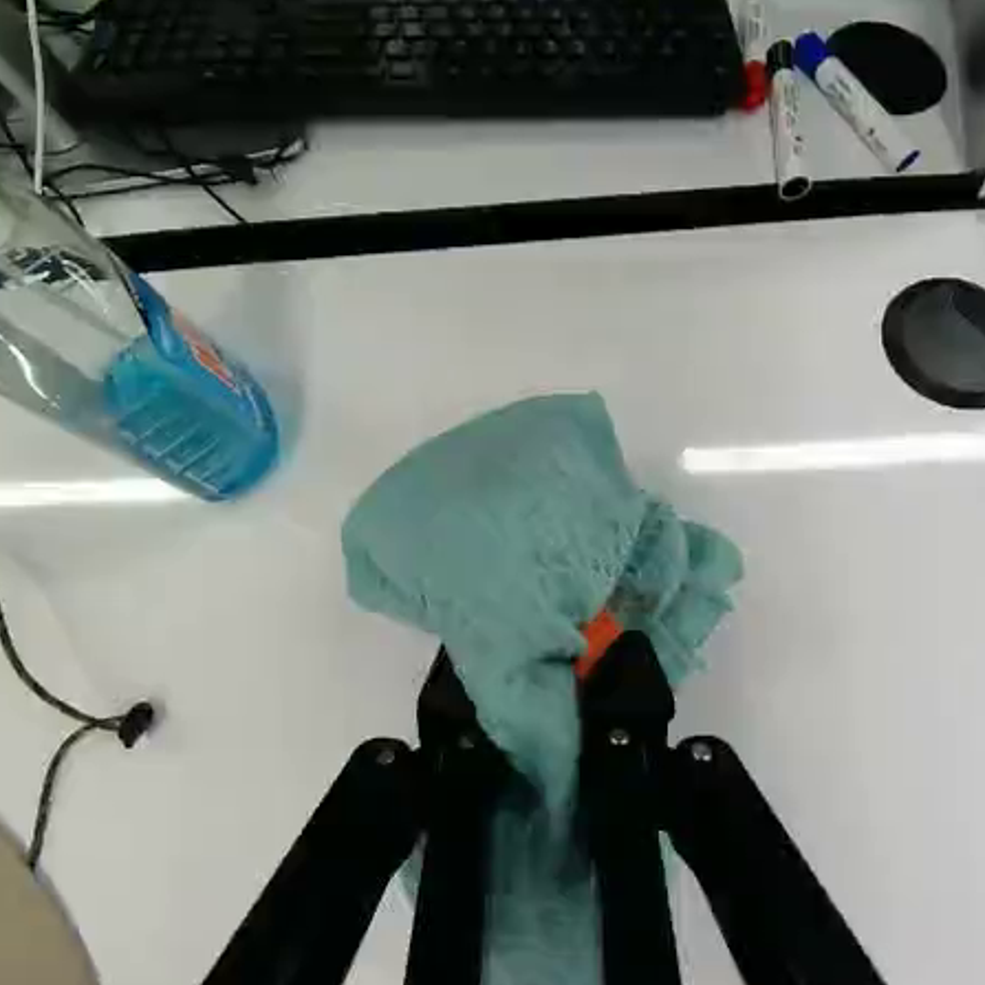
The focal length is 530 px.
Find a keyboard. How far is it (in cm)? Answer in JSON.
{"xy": [314, 45], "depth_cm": 33.4}
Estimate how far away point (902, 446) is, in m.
0.304
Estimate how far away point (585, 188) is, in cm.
34.6
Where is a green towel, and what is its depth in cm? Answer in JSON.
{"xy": [510, 527], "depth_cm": 11.6}
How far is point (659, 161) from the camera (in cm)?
34.9
